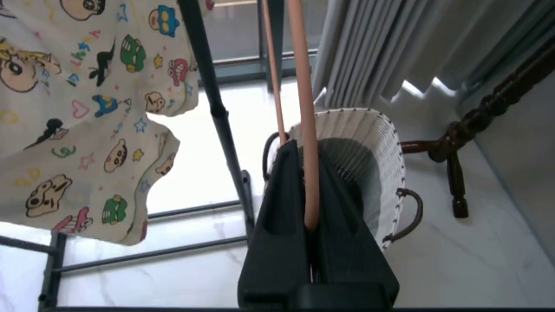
Find the depth of the spot at pixel (256, 33). (Unit: cm) Just the number. Answer: 115.7
If I drew a straight line from the spot at pixel (214, 184) to the spot at pixel (541, 208), how long would it be in cm? Just the number. Answer: 119.0
What's the camera depth reading for the spot at pixel (214, 184) in cm? Just the number. Answer: 108.2
